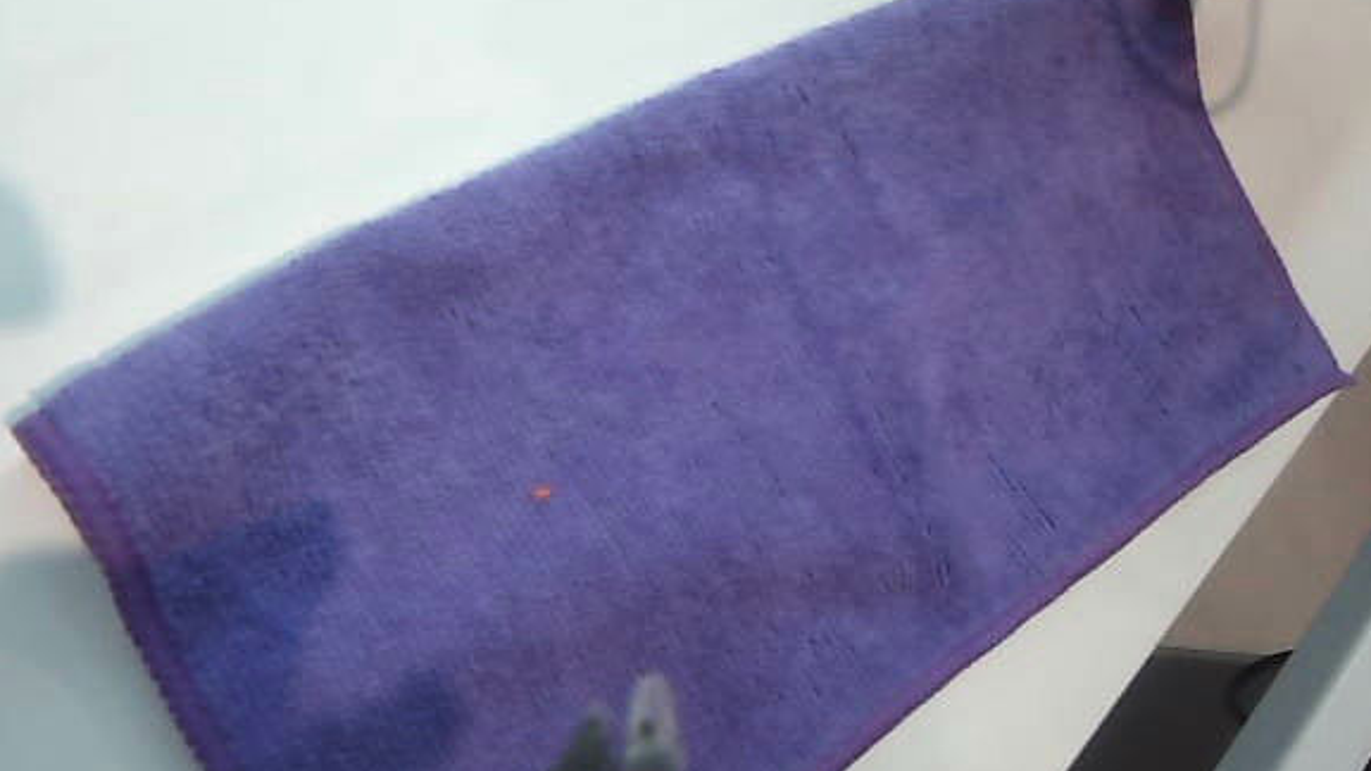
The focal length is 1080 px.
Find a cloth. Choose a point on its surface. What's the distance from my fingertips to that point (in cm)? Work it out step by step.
Where the fingertips would meet: at (616, 761), depth ~ 9.5 cm
Cloth: at (703, 396), depth ~ 22.5 cm
Ahead = object depth - fingertip depth = 22.5 - 9.5 = 13.0 cm
Right of the fingertips ~ 0.5 cm
Down from the fingertips ~ -2.4 cm
Total distance = sqrt(ahead**2 + right**2 + down**2) = sqrt(13.0**2 + 0.5**2 + (-2.4)**2) = 13.2 cm
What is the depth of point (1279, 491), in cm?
36.3
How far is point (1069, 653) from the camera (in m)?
0.295
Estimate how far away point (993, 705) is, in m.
0.280
